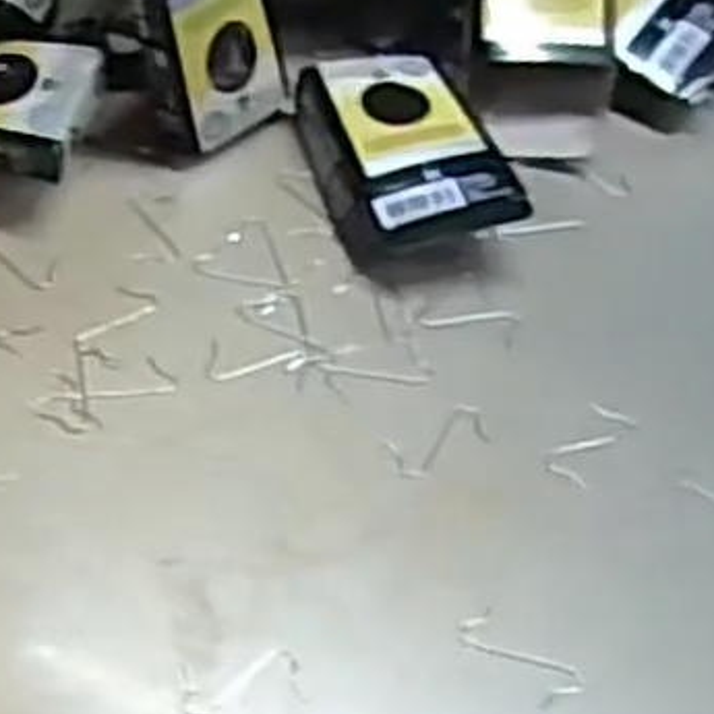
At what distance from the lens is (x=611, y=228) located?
540 mm

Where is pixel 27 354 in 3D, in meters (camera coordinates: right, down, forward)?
(-0.110, -0.001, 0.464)

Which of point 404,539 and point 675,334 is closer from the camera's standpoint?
point 404,539

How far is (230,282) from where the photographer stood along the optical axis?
497 millimetres

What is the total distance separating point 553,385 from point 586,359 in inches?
0.73

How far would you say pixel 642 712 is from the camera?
41.5 centimetres

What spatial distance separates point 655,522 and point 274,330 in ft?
0.452

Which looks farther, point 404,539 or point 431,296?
point 431,296

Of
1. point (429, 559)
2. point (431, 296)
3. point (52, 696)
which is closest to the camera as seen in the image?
point (52, 696)

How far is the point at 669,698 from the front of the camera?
0.420 m

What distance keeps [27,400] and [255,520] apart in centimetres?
8.6

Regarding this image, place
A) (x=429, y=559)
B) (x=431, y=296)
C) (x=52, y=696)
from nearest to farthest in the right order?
(x=52, y=696)
(x=429, y=559)
(x=431, y=296)

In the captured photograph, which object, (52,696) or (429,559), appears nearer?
(52,696)

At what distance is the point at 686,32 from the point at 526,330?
16.0 cm

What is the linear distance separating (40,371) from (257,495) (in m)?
0.085

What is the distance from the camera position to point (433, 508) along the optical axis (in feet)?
1.476

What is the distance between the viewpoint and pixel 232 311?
19.25 inches

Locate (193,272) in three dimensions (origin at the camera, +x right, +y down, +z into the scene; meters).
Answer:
(-0.058, -0.030, 0.499)

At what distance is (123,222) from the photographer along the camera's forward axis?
510mm

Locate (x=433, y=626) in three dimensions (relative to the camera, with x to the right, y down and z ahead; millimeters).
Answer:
(22, 79, 422)

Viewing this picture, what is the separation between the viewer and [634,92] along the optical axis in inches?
22.65

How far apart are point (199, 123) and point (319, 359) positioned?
111 mm

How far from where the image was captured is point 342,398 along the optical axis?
471 mm
